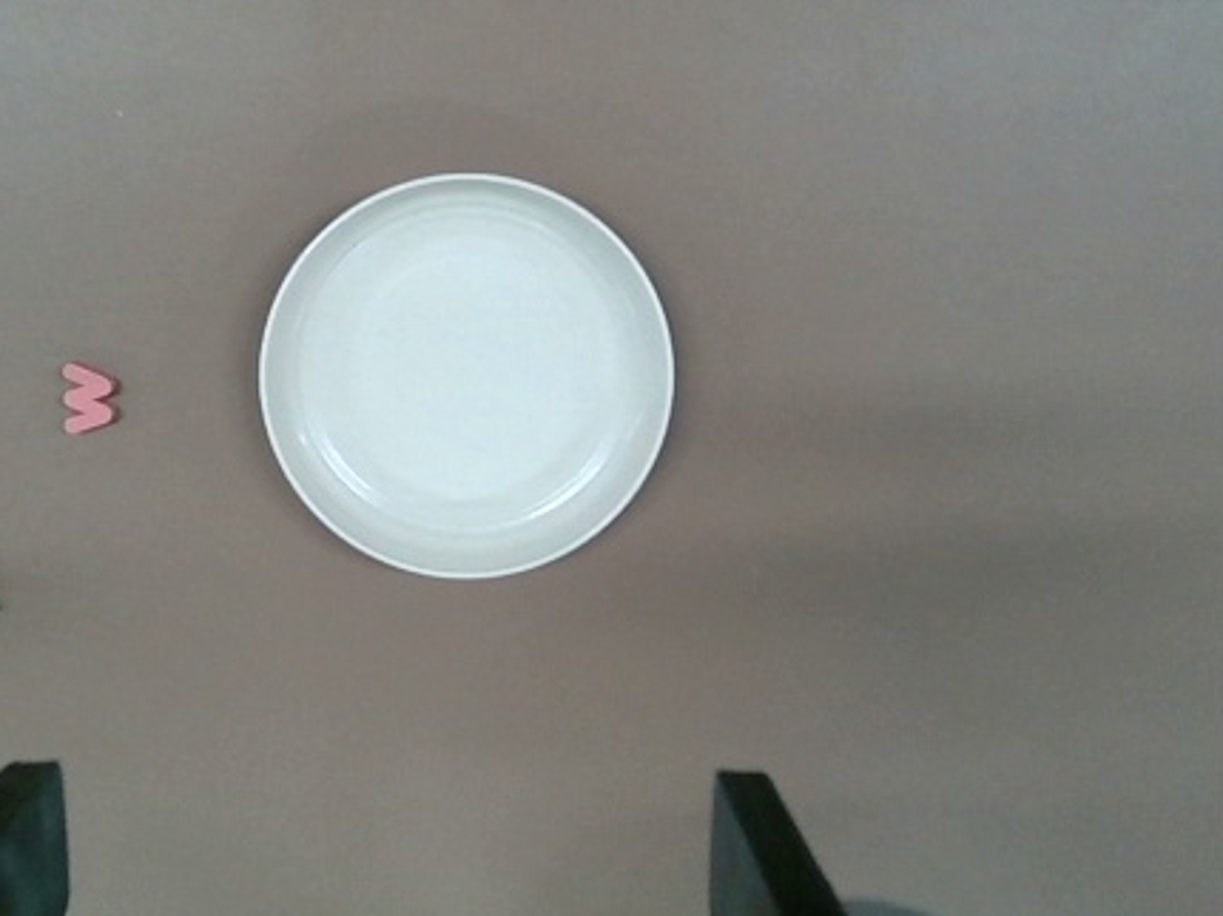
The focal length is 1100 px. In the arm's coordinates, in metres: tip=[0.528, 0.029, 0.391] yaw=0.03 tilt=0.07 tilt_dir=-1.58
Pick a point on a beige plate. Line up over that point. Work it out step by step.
Beige plate: at (467, 374)
Spot straight below the gripper: (442, 369)
Gap right in the image ≈ 0.012 m
Gap up in the image ≈ -0.003 m
Image right, in the arm's axes = (cos(yaw), sin(yaw)) = (cos(0.03), sin(0.03)) = (1.000, 0.030)
Image up, in the arm's axes = (-sin(yaw), cos(yaw)) = (-0.030, 1.000)
Move = gap right * image right + gap up * image up = 0.012 * (1.000, 0.030) + (-0.003) * (-0.030, 1.000) = (0.012, -0.003) m
Target = tip + move = (0.528, 0.029) + (0.012, -0.003) = (0.540, 0.026) m
Distance to move = sqrt(0.012^2 + (-0.003)^2) = 0.012 m
Lined up before moving (within 0.02 m)? 0.012 < 0.02, so yes
